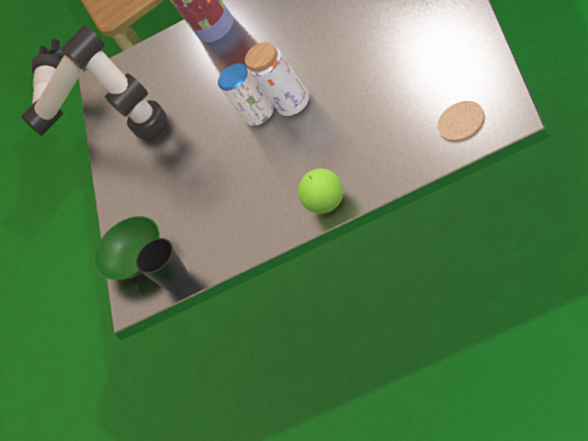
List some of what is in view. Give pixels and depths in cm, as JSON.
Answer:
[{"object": "coaster", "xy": [460, 120], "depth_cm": 286.8}, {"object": "bowl", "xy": [124, 247], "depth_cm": 307.2}]

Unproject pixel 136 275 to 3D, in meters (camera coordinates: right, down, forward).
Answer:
(-0.300, 0.104, 2.982)

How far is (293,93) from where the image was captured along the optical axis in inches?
119.67

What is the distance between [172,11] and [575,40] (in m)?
1.314

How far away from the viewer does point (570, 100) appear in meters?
3.702

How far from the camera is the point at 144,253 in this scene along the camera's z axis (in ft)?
9.634

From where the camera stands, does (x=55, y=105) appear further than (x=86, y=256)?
No

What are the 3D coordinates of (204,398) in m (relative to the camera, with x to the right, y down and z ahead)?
(-0.211, 0.418, 3.679)

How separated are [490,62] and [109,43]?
6.386 ft

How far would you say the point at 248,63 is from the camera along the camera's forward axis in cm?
299.2

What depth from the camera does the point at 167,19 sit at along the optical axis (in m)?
4.573

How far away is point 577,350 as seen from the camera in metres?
3.295

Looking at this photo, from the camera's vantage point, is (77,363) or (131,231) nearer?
(131,231)

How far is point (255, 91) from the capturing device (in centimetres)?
305.5

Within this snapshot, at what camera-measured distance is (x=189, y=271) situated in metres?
2.963

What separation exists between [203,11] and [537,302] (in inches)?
37.70

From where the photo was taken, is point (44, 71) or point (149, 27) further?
point (149, 27)

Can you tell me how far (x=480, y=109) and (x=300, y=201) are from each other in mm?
368
